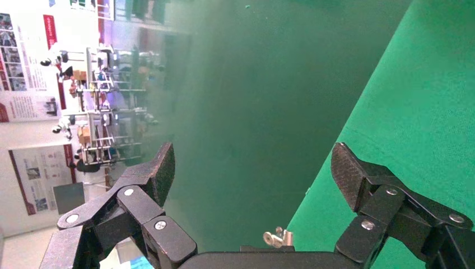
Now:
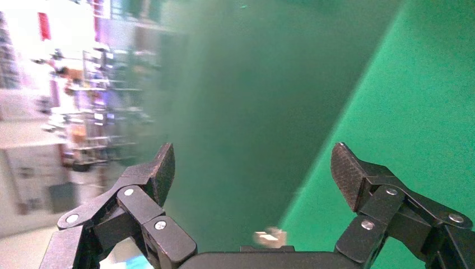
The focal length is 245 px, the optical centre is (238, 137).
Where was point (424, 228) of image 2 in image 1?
on the gripper
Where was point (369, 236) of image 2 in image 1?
on the gripper
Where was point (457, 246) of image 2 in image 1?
on the gripper
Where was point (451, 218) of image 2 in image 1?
on the gripper
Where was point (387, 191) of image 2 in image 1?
on the gripper
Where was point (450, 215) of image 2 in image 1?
on the gripper
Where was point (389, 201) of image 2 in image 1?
on the gripper
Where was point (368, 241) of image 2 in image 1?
on the gripper
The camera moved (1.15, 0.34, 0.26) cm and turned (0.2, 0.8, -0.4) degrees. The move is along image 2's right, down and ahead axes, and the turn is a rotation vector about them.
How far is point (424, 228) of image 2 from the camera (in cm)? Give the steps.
Same point in image 1: it moves with the camera, so can't triangulate
Estimated depth ≈ 9.4 cm
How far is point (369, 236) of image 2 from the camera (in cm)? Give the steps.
Same point in image 1: it moves with the camera, so can't triangulate
Estimated depth ≈ 7.9 cm
